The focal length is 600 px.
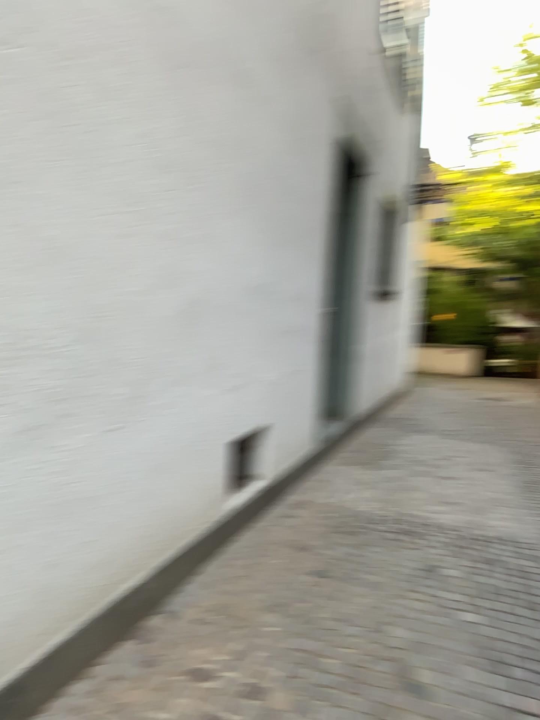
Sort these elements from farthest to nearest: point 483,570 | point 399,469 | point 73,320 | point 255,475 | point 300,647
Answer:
point 399,469
point 483,570
point 255,475
point 300,647
point 73,320

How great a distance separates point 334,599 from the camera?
278 cm

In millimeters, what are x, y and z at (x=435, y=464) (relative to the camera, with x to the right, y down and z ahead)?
(1335, 895, 4801)

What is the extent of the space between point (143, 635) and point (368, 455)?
9.20 feet

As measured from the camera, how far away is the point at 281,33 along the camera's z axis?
2.79m

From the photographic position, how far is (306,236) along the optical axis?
3406mm

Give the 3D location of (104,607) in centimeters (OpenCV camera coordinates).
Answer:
(-58, 90, 212)

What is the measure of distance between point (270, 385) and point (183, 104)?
1.44 metres

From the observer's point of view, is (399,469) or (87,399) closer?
(87,399)

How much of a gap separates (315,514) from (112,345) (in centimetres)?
226

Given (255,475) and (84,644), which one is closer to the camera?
(84,644)

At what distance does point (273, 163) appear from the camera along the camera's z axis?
282 centimetres

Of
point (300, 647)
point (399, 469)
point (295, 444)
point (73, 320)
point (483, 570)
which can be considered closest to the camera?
point (73, 320)

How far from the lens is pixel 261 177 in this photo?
2.72 m

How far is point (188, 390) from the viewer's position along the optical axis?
2.31 m

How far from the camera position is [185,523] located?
2.40 meters

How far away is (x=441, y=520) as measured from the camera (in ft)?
13.1

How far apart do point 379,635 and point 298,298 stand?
1.74 m

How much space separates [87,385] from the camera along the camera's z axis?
6.72 ft

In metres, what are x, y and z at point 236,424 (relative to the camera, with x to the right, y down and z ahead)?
(-0.15, 0.33, 2.72)

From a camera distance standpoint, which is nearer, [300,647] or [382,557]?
[300,647]

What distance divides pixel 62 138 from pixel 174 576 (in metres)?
1.81

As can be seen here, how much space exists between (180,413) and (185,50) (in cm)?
133
